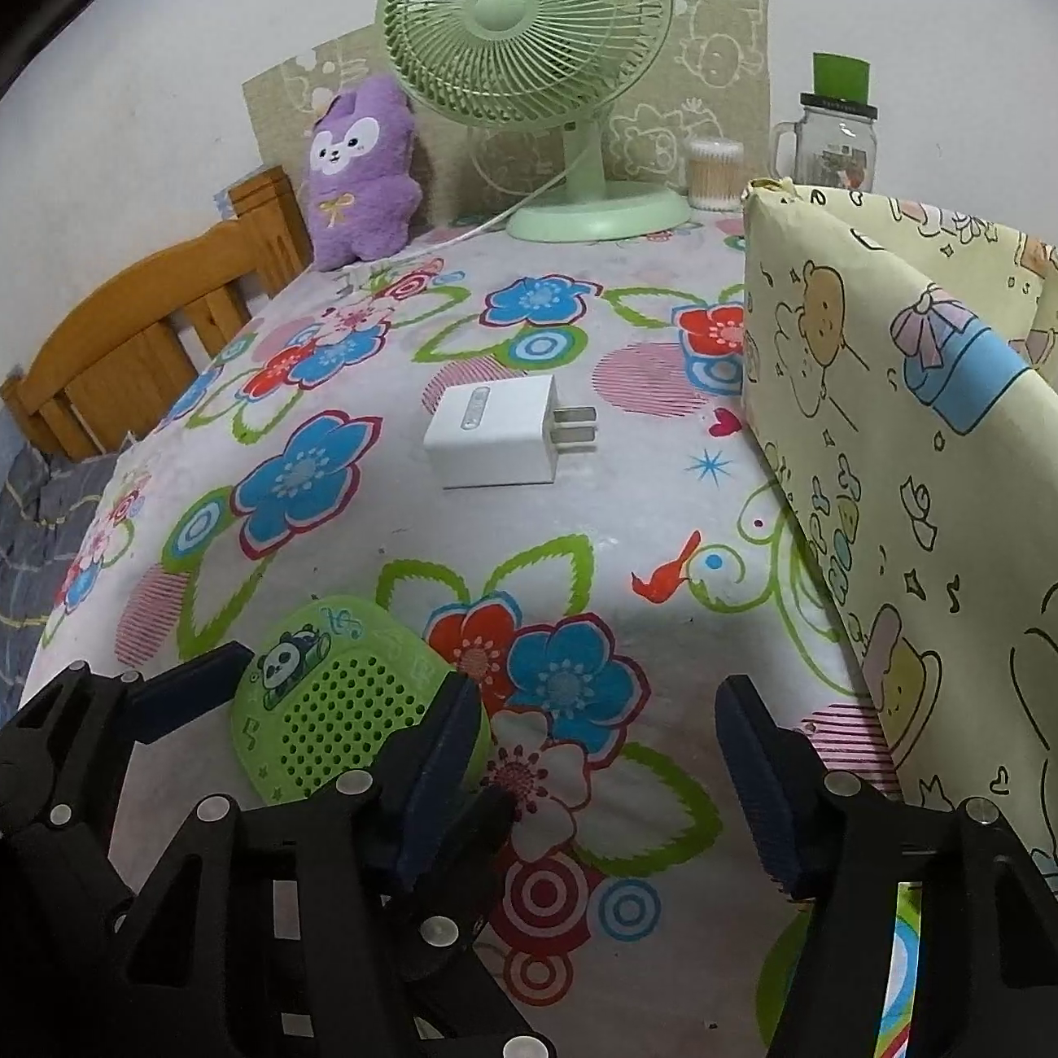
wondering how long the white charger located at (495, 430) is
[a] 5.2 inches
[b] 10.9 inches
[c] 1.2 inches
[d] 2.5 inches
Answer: d
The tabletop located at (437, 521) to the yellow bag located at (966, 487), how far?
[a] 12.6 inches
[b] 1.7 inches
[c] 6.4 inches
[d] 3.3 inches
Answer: c
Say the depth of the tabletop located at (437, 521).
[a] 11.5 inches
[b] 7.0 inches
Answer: b
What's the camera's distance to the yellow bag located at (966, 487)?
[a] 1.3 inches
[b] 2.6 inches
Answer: b
